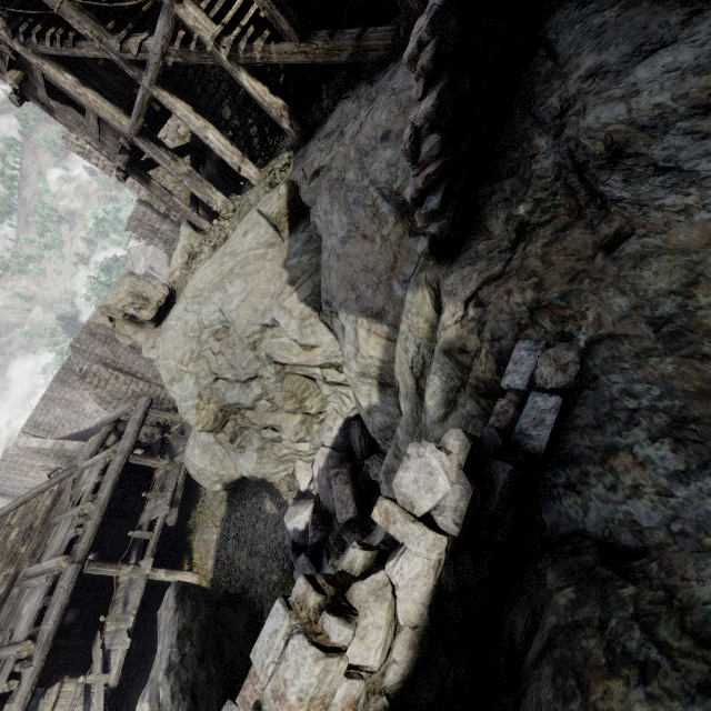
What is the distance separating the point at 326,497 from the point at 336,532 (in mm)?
833

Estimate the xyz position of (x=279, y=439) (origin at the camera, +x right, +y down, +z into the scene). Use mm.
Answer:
(-2303, 2538, 10758)

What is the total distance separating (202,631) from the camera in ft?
29.7

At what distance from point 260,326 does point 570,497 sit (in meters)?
7.56

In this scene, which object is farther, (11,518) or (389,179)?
(11,518)

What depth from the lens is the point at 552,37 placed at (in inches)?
103

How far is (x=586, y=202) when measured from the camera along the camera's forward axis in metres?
1.76

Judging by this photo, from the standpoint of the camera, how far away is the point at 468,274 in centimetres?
213

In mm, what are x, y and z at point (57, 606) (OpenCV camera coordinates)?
(-9623, 8082, 11469)

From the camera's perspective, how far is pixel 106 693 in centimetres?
1095

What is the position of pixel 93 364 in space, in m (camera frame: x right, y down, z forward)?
(-15.22, 0.55, 20.69)

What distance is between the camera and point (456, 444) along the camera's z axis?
132 centimetres

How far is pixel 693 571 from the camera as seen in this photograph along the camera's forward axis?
0.99 metres

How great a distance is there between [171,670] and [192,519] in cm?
925

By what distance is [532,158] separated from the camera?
2182mm

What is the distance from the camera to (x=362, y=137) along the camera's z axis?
4.92 meters

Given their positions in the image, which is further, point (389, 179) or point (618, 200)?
point (389, 179)

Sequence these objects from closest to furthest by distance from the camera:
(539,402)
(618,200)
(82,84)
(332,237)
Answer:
(539,402) → (618,200) → (332,237) → (82,84)

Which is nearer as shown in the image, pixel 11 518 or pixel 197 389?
pixel 197 389

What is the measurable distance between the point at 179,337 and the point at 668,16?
11.4 metres

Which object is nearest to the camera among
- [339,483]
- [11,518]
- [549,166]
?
[549,166]

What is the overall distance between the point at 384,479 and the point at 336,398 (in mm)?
5575

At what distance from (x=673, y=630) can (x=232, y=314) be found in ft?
28.7
